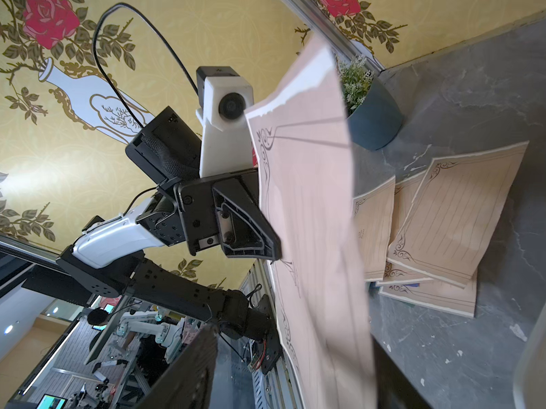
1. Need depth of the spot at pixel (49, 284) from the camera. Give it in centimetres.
Depth: 79.7 centimetres.
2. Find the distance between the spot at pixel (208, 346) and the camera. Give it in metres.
Its depth is about 0.090 metres.
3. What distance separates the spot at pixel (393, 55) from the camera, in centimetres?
63.8 centimetres from the camera.
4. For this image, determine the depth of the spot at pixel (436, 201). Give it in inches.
Estimated at 13.2 inches.
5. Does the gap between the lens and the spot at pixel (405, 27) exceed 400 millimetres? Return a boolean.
true
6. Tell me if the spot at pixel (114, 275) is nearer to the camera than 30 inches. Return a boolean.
true
